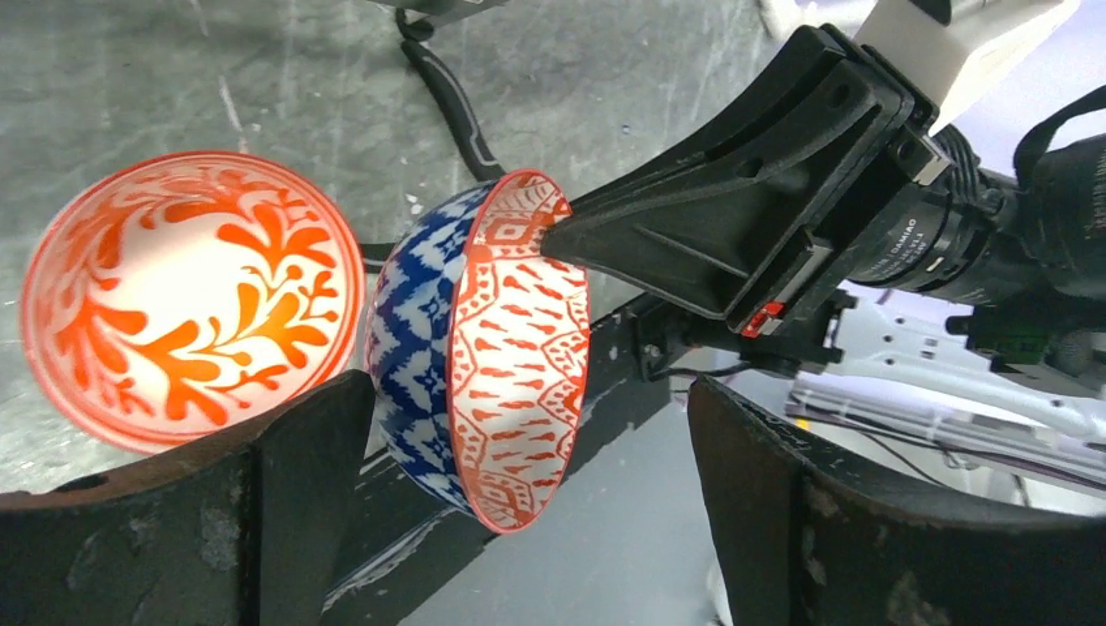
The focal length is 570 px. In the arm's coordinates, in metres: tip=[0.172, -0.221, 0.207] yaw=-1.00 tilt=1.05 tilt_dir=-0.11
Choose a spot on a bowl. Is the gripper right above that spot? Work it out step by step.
Bowl: at (478, 312)
Spot straight below the gripper: (282, 317)
Offset right in the image ~ 0.034 m
Offset up in the image ~ 0.009 m
Image right, in the arm's axes = (cos(yaw), sin(yaw)) = (cos(-1.00), sin(-1.00)) = (0.540, -0.841)
Image up, in the arm's axes = (-sin(yaw), cos(yaw)) = (0.841, 0.540)
Move = offset right * image right + offset up * image up = 0.034 * (0.540, -0.841) + 0.009 * (0.841, 0.540) = (0.026, -0.024) m
New position = tip + move = (0.172, -0.221) + (0.026, -0.024) = (0.198, -0.245) m
Length of the move = sqrt(0.026**2 + (-0.024)**2) = 0.035 m
Lined up (within 0.02 m)? 0.035 >= 0.02, so no
